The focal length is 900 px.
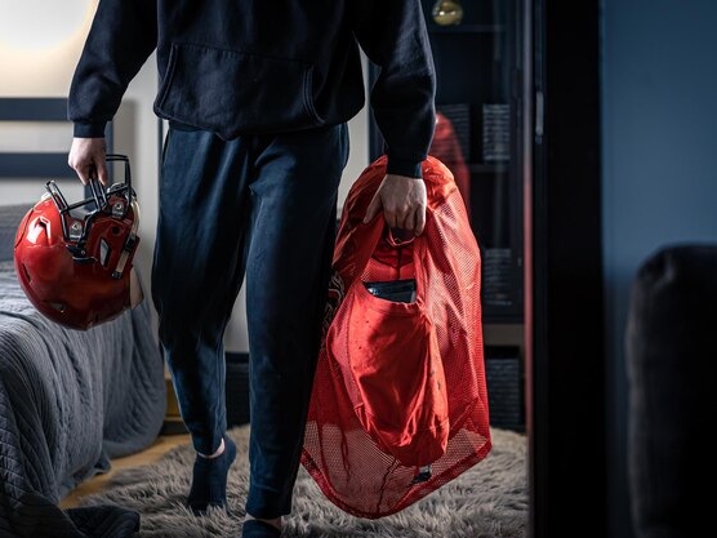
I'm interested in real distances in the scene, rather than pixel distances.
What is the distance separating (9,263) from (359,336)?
168cm

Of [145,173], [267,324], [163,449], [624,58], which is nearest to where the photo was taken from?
[624,58]

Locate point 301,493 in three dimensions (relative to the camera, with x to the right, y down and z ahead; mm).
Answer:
(-135, 529, 2127)

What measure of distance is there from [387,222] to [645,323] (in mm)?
982

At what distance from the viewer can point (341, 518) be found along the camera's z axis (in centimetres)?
192

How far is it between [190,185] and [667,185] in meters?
0.86

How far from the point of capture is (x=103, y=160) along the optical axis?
1671mm

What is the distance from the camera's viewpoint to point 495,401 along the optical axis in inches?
123

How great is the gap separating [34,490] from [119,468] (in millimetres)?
882

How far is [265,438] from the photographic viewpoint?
1576 millimetres

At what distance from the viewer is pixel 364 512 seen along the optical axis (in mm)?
1763

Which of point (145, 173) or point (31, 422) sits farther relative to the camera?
point (145, 173)

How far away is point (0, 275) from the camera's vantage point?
2.63 metres

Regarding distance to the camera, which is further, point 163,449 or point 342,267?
point 163,449

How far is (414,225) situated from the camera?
5.59 feet

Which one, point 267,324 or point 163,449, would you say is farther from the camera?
point 163,449

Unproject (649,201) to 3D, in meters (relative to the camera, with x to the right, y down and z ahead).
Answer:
(0.34, -0.08, 1.06)

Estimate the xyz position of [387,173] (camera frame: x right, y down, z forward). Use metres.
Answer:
(0.05, -0.17, 1.66)

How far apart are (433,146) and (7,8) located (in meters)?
1.74

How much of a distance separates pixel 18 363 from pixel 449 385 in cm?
84

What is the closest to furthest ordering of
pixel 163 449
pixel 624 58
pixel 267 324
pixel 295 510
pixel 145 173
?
1. pixel 624 58
2. pixel 267 324
3. pixel 295 510
4. pixel 163 449
5. pixel 145 173

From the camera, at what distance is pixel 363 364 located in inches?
64.8

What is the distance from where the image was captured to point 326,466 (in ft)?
5.85
